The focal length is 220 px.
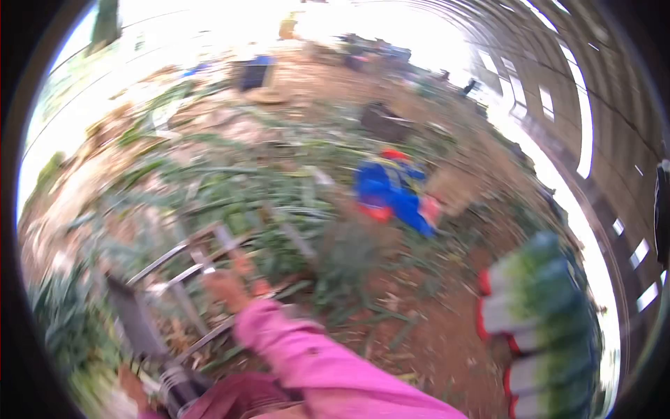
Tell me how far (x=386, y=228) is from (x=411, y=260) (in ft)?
0.76

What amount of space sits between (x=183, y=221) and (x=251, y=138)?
750mm

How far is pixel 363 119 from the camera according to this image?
1965 millimetres

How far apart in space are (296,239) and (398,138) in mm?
1629

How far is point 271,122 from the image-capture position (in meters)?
1.46

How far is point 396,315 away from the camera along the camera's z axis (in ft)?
3.12

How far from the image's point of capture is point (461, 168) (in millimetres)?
2001

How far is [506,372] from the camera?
82.9 cm

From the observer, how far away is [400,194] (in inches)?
54.30

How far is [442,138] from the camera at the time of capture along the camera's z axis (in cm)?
246.1

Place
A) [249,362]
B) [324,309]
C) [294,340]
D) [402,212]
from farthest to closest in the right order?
[402,212] → [324,309] → [249,362] → [294,340]

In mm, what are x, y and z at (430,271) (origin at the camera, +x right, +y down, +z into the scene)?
(496, 322, 1156)

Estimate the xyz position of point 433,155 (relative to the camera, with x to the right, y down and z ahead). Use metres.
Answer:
(0.877, -0.605, 1.957)

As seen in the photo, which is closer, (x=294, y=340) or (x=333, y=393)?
(x=333, y=393)

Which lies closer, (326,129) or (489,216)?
(326,129)

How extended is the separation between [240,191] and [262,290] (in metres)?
0.55

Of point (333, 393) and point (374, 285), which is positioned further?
point (374, 285)

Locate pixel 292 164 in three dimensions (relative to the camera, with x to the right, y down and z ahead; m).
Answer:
(-0.333, -0.327, 1.294)

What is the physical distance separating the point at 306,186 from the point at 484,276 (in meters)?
1.33

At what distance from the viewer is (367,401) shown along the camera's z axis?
7.65 inches

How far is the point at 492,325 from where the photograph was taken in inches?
38.91

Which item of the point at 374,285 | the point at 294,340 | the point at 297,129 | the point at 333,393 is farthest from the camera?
the point at 297,129

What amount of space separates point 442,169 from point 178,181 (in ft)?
6.81
